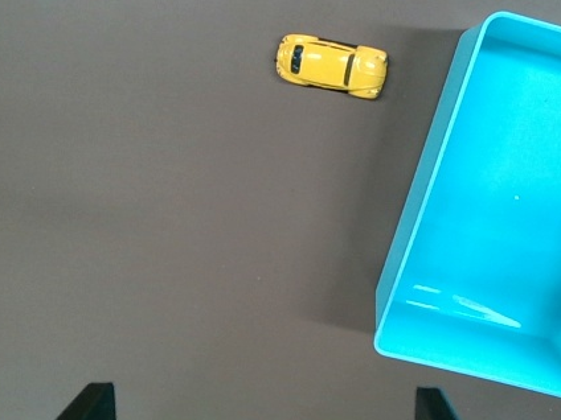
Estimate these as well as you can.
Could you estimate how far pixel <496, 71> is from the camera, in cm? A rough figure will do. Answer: 50 centimeters
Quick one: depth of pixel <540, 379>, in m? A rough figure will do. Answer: 0.49 meters
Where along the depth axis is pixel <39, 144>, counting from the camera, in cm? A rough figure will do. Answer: 56 centimeters
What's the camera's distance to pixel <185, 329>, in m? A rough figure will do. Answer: 0.61 meters
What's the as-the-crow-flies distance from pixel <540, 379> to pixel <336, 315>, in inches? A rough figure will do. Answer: 9 inches
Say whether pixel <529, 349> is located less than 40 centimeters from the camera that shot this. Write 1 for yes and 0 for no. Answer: 0
